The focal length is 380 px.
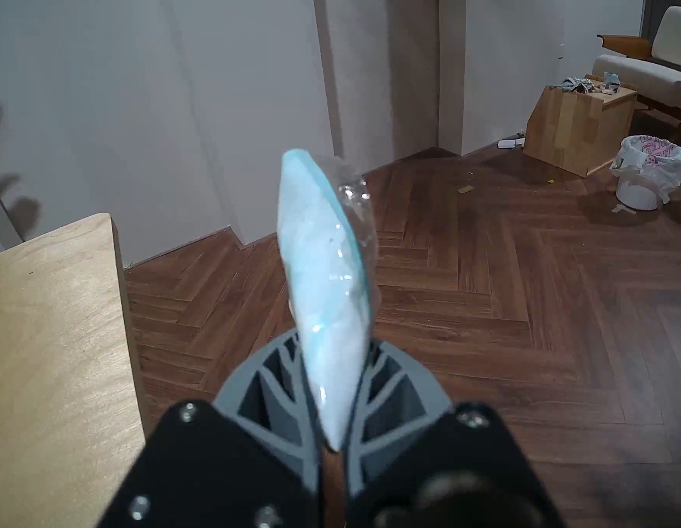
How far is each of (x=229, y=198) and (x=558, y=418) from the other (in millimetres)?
1310

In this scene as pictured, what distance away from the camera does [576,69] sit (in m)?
2.607

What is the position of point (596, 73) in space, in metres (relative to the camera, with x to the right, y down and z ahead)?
(1.543, -1.119, 1.974)

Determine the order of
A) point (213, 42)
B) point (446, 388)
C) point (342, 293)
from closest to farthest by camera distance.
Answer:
point (342, 293)
point (446, 388)
point (213, 42)

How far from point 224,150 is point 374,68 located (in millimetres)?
862

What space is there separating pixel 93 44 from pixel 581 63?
3.253 metres

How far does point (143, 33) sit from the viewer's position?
116.4cm

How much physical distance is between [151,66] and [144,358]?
1019 mm

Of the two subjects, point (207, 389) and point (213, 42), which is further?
point (213, 42)

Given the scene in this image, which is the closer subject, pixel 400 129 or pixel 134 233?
pixel 134 233

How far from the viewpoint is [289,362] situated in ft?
0.328

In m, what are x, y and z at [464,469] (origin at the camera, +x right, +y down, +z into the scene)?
(0.022, 0.037, 0.065)

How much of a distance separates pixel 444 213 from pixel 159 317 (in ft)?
3.983

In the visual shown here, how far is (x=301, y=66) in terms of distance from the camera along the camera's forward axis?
134.0cm

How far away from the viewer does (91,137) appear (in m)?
1.256

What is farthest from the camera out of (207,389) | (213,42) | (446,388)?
(213,42)

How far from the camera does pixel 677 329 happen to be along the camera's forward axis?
99.6 centimetres

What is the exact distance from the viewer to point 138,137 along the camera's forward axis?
4.406 feet

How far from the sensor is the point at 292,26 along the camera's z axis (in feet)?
4.089

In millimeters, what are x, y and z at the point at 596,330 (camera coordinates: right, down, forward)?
(758, 204, 1055)

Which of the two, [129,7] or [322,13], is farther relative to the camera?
[322,13]

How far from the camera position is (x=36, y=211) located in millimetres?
1280

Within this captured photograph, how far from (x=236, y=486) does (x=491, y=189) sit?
6.100ft
